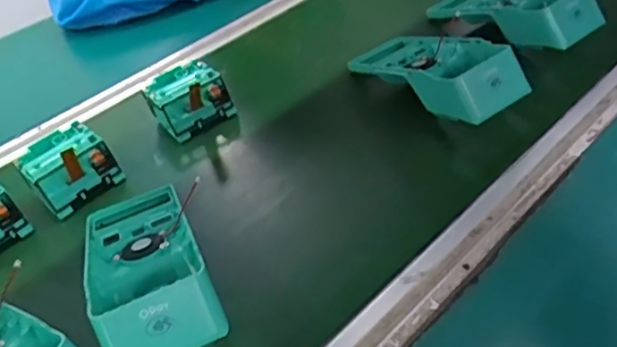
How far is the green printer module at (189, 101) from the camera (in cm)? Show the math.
Opposite edges: (152, 114), (222, 77)
Actual size ≈ 8.6 cm
Size in pixels = √((222 − 152)² + (114 − 77)²) = 79 px
Focal length ≈ 560 px
Depth = focal length × actual size ÷ size in pixels = 560 × 8.6 ÷ 79 = 61.0 cm
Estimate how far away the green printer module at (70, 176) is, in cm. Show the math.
Opposite edges: (33, 190), (107, 144)
Actual size ≈ 8.5 cm
Size in pixels = √((107 − 33)² + (190 − 144)²) = 87 px
Depth = focal length × actual size ÷ size in pixels = 560 × 8.5 ÷ 87 = 54.7 cm
